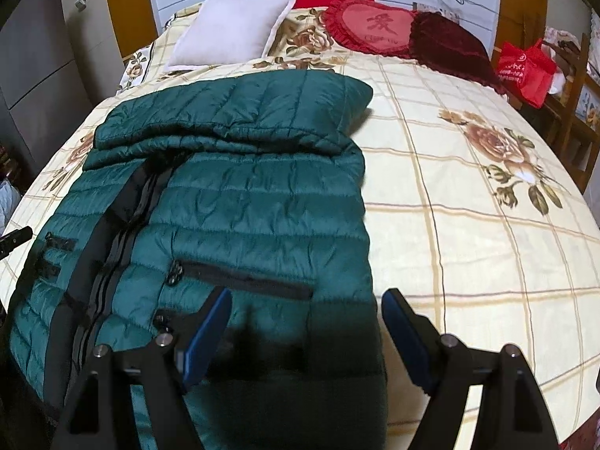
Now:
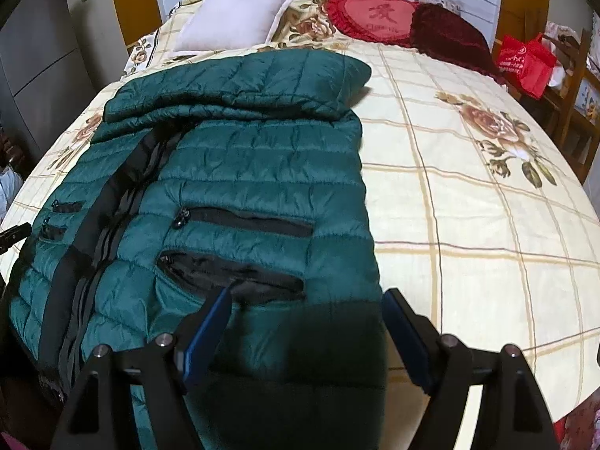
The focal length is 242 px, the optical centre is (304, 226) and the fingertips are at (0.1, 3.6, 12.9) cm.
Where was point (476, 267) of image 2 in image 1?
[481, 315]
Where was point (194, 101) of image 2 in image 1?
[184, 131]
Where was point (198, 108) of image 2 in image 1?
[189, 140]
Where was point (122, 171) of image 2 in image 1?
[112, 210]
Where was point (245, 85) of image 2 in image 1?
[238, 115]
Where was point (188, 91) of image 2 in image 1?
[178, 121]
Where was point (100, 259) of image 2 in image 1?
[95, 310]
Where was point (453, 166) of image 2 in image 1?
[459, 201]
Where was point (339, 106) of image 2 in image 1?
[340, 139]
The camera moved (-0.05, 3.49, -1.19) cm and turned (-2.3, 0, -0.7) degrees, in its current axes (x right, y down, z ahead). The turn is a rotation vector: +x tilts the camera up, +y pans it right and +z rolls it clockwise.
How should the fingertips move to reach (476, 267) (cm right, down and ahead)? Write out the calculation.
In image 1: (481, 315)
Lens distortion: too large to triangulate
Depth by eye ≈ 16.4 cm
Right of the camera ≈ 14.5 cm
Down from the camera ≈ 3.4 cm
Offset = (right, down, depth) - fingertips = (14.5, 3.4, 16.4) - (0.1, 3.6, 12.9) = (14.4, -0.2, 3.5) cm
Would the fingertips close on that exact spot? no
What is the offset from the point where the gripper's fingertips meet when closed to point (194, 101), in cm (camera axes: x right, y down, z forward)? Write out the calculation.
In image 1: (184, 131)
Lens distortion: too large to triangulate
Depth by eye ≈ 24.8 cm
Right of the camera ≈ -13.7 cm
Down from the camera ≈ -15.5 cm
Offset = (right, down, depth) - fingertips = (-13.7, -15.5, 24.8) - (0.1, 3.6, 12.9) = (-13.8, -19.1, 11.9) cm
Would the fingertips close on that exact spot? no
